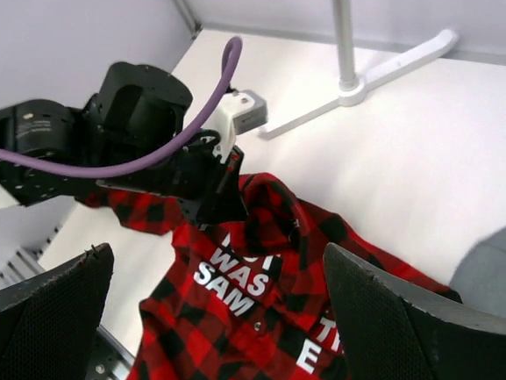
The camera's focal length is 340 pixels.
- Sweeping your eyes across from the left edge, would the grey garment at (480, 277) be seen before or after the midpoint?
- After.
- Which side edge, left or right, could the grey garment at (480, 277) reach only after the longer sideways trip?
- Left.
